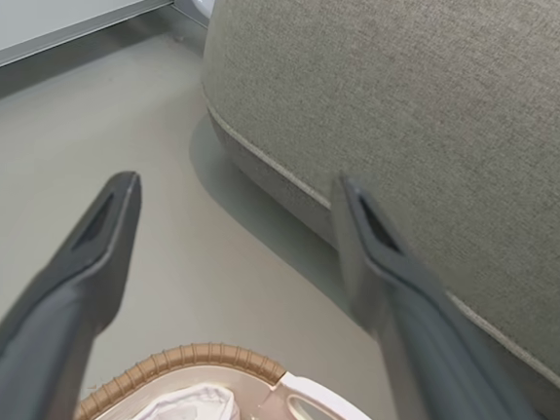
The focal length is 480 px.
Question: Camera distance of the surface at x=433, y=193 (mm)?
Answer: roughly 323 mm

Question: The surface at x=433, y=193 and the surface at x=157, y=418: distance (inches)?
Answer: roughly 8.7 in

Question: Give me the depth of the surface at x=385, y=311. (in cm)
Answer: roughly 8.0 cm

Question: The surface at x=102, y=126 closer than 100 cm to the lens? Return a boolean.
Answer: true

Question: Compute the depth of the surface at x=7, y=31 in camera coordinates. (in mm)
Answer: roughly 455 mm

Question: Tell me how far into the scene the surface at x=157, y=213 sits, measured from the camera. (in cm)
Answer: roughly 48.0 cm

